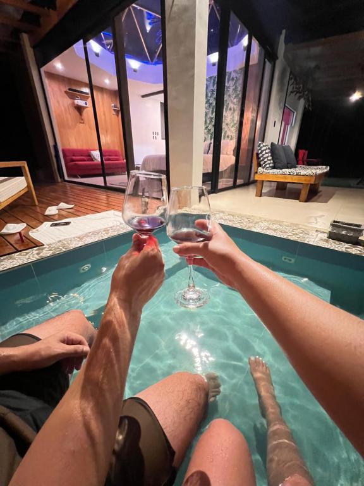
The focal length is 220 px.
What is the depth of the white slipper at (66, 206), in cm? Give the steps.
Edges: (56, 205), (74, 206)
True span across the line of sight ≈ 27.7 cm
Apparent span = √((74 - 56)² + (206 - 205)²) = 18 px
Depth = focal length · true span / apparent span = 220 · 27.7 / 18 = 338.6 cm
